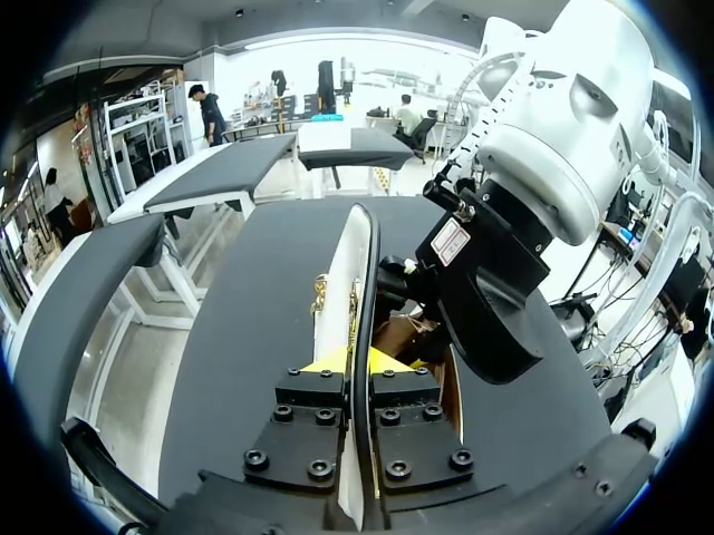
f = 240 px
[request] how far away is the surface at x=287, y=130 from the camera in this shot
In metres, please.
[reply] 4.179
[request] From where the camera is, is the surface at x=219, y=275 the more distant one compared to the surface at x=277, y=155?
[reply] No
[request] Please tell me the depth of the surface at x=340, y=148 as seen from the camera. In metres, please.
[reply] 1.351
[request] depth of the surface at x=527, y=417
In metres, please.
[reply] 0.220
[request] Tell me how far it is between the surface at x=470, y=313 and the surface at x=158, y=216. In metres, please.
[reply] 1.129
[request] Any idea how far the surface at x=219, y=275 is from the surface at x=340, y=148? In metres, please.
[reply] 1.187
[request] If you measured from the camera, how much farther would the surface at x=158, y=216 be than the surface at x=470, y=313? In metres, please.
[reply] 0.622
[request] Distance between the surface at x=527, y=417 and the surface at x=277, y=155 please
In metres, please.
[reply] 1.664
